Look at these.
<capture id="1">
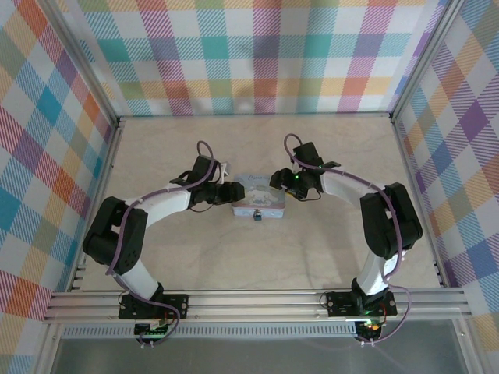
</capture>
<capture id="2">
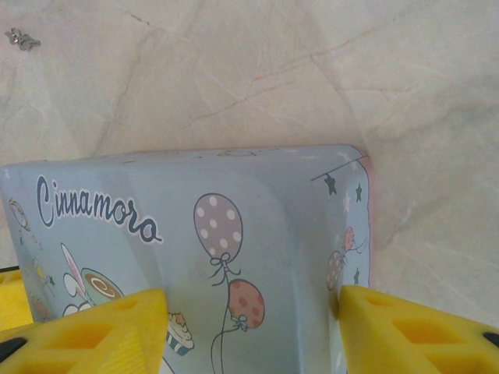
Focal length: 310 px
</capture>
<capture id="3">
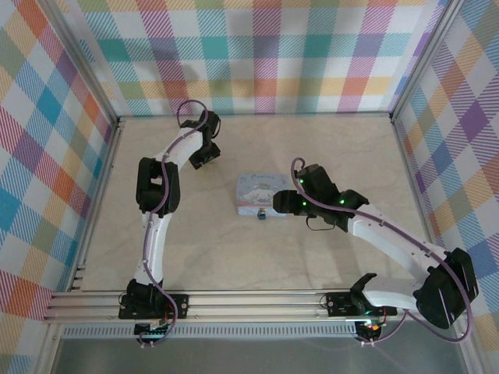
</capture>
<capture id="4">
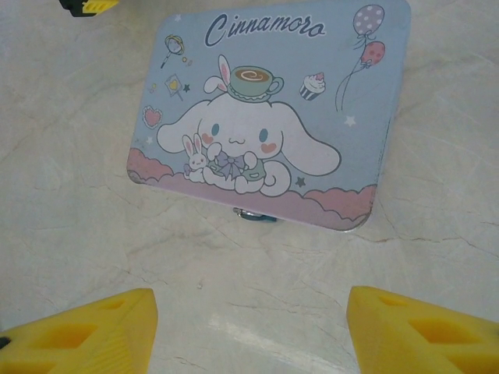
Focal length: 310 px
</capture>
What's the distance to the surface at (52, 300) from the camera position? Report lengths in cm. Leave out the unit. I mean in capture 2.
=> 15.2
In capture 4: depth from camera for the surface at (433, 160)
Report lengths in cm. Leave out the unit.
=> 20.8
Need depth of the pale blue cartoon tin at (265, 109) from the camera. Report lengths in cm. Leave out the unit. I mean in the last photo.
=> 18.5
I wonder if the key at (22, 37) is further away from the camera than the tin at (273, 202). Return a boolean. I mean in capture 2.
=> True
